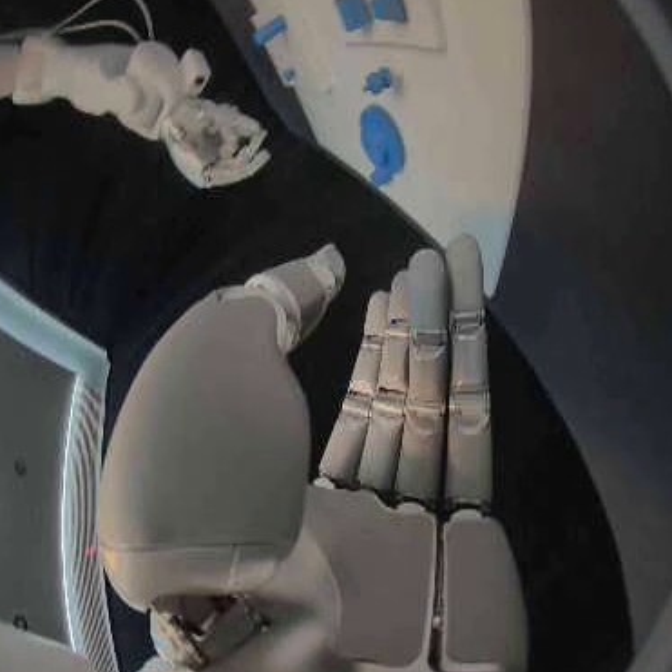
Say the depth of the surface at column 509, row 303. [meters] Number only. 0.183
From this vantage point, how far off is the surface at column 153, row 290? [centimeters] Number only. 103.6
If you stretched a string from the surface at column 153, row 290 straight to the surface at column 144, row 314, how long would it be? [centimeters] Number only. 13.3
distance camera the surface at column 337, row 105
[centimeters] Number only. 25.0
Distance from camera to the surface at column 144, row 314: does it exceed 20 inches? yes
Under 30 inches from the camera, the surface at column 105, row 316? no
